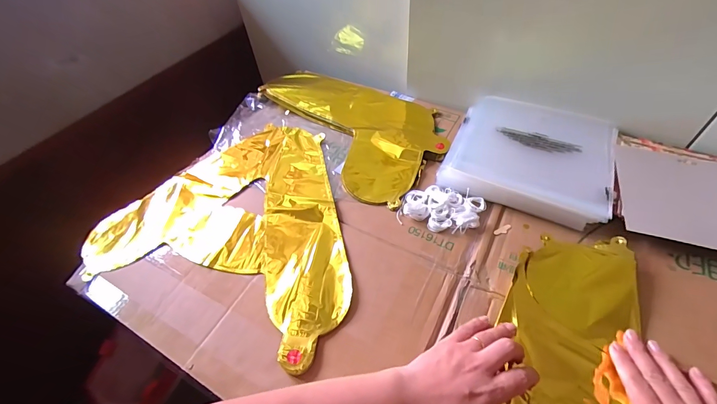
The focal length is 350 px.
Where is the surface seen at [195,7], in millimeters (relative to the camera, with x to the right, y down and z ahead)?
(-483, -578, 1030)

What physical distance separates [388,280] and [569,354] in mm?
210

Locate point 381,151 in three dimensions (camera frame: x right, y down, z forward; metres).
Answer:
(0.039, -0.084, 0.581)

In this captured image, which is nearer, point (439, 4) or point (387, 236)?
point (387, 236)

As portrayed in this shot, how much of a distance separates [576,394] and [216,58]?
1205mm

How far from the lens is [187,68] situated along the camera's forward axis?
0.990 metres

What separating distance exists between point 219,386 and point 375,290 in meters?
0.199

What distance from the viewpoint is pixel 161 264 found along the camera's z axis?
480 millimetres

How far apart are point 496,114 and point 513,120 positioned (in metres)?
0.029

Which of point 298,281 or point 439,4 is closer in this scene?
point 298,281

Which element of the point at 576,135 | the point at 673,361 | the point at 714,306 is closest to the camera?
the point at 673,361

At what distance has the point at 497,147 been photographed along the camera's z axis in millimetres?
545

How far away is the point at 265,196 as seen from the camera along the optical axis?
53.7cm

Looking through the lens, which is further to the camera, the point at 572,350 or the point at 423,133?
the point at 423,133

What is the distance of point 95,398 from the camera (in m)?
0.860

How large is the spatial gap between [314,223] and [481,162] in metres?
0.266

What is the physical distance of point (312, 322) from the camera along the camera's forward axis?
0.407 metres

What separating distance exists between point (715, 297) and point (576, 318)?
0.553ft

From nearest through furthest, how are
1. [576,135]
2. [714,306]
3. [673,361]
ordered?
[673,361]
[714,306]
[576,135]

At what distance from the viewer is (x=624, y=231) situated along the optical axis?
17.24 inches

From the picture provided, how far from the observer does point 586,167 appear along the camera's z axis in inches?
19.75

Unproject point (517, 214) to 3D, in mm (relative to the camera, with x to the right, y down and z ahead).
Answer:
(225, 17, 490)

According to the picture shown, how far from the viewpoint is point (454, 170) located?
19.70 inches
